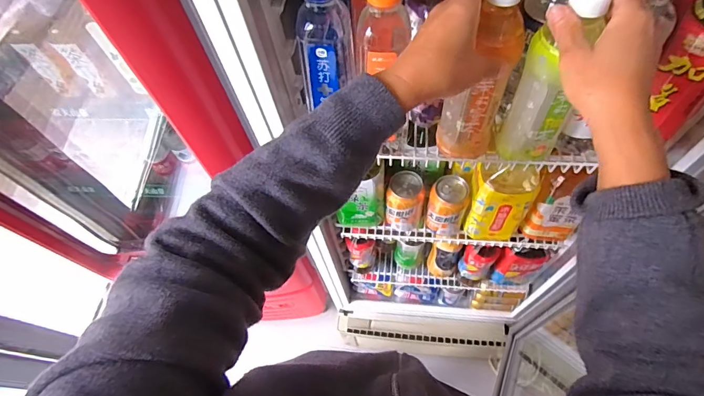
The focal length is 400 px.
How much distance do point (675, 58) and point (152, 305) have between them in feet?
1.538

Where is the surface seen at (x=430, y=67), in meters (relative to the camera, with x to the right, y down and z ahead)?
(0.060, -0.100, 0.306)

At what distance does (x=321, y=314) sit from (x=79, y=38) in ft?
3.536

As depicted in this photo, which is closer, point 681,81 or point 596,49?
point 596,49

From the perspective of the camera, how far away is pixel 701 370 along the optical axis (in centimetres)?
25.5

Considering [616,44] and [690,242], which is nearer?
[690,242]

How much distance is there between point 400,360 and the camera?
389 millimetres

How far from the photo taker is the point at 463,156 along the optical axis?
1.585 ft

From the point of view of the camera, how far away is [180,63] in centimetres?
45.8

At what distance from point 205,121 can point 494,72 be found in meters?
0.368

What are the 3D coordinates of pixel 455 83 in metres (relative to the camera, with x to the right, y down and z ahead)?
(0.082, -0.091, 0.316)

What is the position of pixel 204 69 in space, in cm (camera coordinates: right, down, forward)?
(-18.0, -15.7, 48.5)

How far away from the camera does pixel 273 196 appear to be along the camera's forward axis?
0.947ft

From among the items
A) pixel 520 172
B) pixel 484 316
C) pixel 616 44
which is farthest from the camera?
pixel 484 316

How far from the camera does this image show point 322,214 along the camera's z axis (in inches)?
12.64

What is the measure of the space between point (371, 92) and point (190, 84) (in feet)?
0.940

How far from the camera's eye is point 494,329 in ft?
3.723

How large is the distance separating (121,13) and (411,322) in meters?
1.011

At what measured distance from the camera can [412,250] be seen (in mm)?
874

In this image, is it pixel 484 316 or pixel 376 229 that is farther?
pixel 484 316

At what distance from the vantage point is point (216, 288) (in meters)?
0.259

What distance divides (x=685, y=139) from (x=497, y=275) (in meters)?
0.498

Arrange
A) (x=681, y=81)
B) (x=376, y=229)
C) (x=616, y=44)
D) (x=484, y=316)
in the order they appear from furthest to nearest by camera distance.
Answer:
1. (x=484, y=316)
2. (x=376, y=229)
3. (x=681, y=81)
4. (x=616, y=44)
